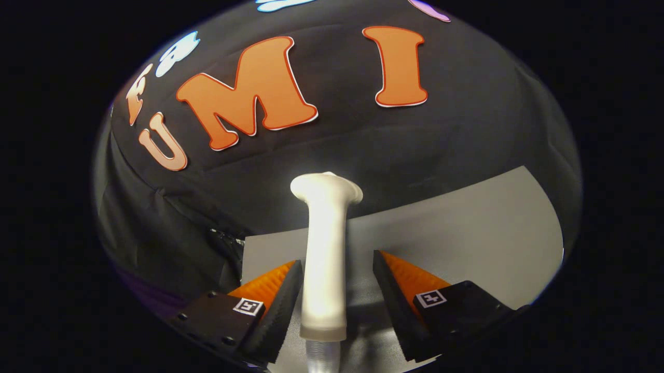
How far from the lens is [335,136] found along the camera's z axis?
0.460 meters

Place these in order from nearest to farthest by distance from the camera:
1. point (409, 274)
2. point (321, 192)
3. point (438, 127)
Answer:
1. point (409, 274)
2. point (321, 192)
3. point (438, 127)

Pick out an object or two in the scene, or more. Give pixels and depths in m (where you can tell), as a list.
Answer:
- grey tabletop (466, 228): 0.158 m
- black cloth wall (363, 144): 0.491 m
- white garment steamer (324, 243)
- ribbed hose (321, 358)

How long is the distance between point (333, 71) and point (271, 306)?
1.534 feet

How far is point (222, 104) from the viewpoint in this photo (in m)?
0.317

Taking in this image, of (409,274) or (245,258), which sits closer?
(409,274)

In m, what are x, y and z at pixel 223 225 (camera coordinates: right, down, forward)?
(-0.747, 0.241, 0.918)

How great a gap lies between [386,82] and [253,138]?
0.407 metres

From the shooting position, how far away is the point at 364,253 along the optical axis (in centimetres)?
17.1

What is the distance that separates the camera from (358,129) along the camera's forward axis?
448mm

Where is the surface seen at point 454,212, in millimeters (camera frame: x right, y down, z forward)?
(147, 28, 176)

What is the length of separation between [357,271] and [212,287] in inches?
53.31

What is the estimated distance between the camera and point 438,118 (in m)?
0.408

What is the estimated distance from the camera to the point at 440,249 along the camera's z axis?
5.96 inches

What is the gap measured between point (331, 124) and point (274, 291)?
44.7cm

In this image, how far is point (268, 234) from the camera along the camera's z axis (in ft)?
0.677

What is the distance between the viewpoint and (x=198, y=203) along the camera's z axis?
2.294 feet

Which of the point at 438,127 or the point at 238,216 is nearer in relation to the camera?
the point at 438,127
